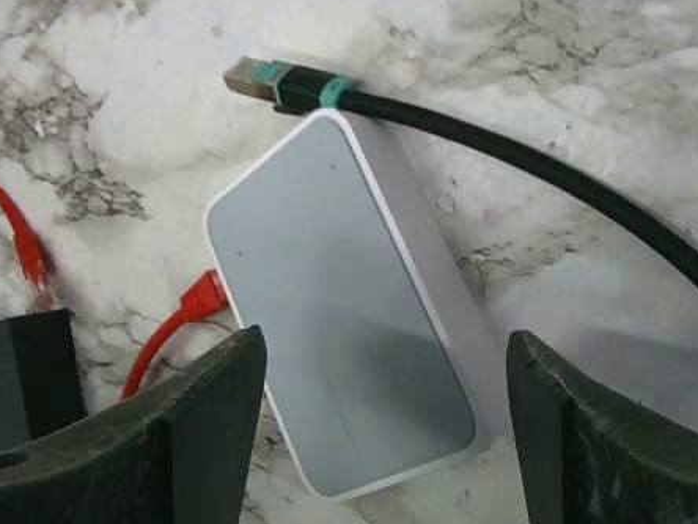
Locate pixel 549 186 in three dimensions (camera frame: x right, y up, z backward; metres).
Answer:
(0.053, 0.020, -0.158)

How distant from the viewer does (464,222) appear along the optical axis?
17.5cm

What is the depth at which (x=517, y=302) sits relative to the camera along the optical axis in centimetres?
16.7

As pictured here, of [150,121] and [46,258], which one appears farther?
[46,258]

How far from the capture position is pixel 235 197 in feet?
0.652

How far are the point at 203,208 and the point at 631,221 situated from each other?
0.521 ft

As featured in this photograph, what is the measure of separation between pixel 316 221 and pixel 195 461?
8.9 cm

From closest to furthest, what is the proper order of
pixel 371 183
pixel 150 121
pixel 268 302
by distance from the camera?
pixel 371 183
pixel 268 302
pixel 150 121

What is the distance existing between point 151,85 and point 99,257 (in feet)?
0.272

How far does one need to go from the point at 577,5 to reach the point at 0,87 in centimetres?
29.7

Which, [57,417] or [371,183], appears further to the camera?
[57,417]

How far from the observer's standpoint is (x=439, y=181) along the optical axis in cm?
17.9

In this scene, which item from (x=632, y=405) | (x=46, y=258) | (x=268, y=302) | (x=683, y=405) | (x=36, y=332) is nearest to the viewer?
(x=632, y=405)

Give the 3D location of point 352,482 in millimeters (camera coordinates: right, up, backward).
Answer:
(1, -64, -179)

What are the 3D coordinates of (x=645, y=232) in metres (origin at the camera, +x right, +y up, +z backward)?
(0.072, 0.007, -0.143)

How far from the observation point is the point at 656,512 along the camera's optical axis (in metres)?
0.055

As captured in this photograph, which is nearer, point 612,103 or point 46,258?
point 612,103

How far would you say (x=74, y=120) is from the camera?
29.1 centimetres

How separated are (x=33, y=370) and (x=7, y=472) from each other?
244 millimetres

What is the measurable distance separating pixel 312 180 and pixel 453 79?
49mm

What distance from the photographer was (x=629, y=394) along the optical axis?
0.150 meters

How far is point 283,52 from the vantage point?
21.1 centimetres

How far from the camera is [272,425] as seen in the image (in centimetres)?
23.0
